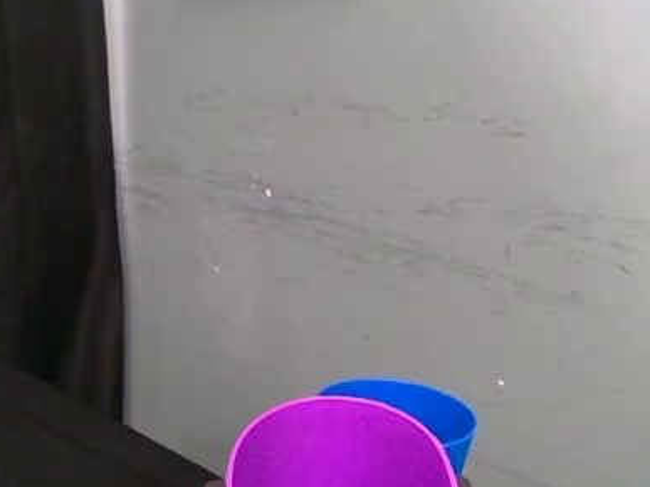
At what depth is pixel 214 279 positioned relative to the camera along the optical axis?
2.934 ft

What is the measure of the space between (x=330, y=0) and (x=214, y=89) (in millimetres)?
202

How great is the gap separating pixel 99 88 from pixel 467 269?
0.584 meters

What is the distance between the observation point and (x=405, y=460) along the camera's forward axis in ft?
0.518

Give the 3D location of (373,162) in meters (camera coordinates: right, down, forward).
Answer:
(0.051, -0.086, 0.716)

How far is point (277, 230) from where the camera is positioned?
2.670 feet

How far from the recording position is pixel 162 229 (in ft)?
3.116

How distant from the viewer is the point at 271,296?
2.733 feet

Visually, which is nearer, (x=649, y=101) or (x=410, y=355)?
(x=649, y=101)

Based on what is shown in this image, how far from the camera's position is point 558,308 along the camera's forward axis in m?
0.612

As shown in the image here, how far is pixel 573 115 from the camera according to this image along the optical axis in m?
0.587

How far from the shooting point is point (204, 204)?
0.888m

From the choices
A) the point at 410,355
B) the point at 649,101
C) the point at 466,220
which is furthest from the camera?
the point at 410,355

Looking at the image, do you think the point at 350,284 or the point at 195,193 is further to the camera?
the point at 195,193

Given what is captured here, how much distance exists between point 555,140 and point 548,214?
0.065 m

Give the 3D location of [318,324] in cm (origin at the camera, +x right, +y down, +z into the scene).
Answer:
(-0.9, 9.8, 79.1)

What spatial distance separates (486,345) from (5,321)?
2.051ft

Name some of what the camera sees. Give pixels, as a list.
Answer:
- blue cup [417,412]
